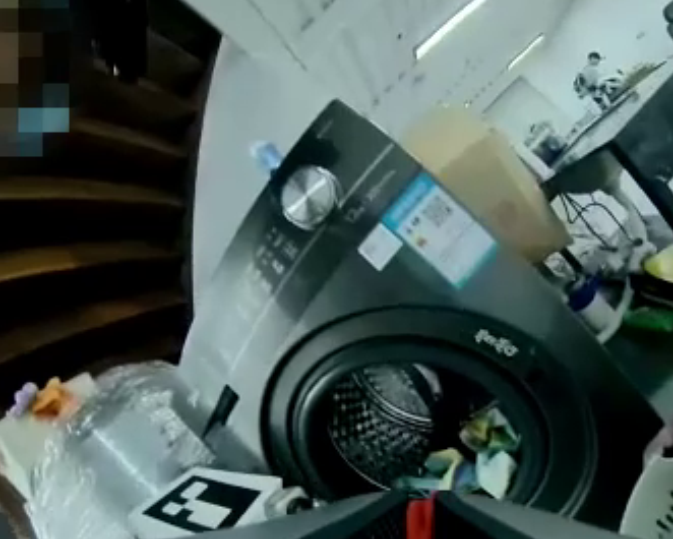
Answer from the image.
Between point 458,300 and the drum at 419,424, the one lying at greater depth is the drum at 419,424.
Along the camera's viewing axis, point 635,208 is 761 mm out.
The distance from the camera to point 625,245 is 756 mm.
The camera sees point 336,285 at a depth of 343 mm.
